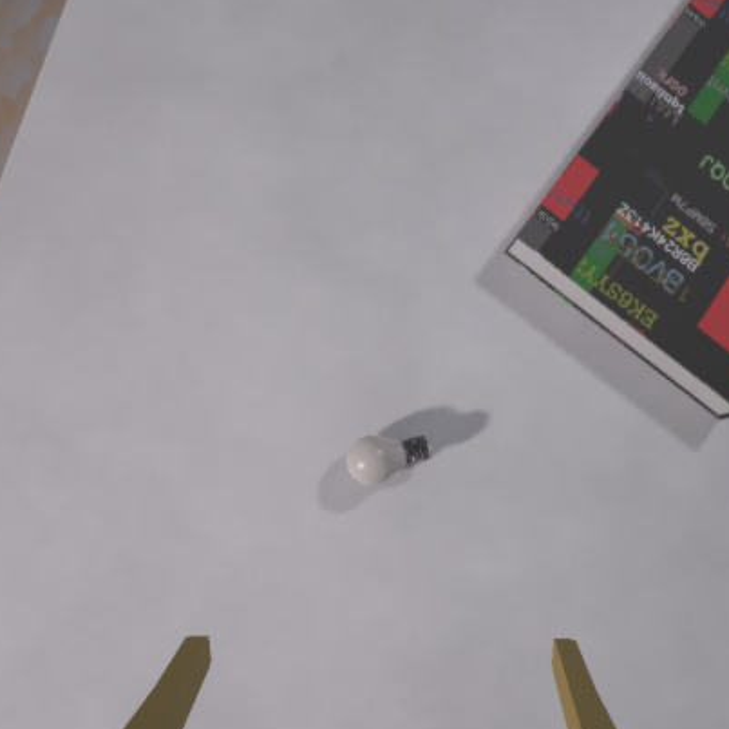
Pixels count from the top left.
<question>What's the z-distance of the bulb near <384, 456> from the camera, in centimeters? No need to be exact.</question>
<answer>34 centimeters</answer>
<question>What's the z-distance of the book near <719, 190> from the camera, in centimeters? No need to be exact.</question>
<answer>38 centimeters</answer>
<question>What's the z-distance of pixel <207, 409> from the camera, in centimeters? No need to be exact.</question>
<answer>36 centimeters</answer>
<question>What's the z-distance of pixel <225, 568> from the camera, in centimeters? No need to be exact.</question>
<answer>34 centimeters</answer>
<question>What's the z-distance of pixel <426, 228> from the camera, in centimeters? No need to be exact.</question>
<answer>39 centimeters</answer>
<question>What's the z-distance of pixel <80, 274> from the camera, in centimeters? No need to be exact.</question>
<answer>36 centimeters</answer>
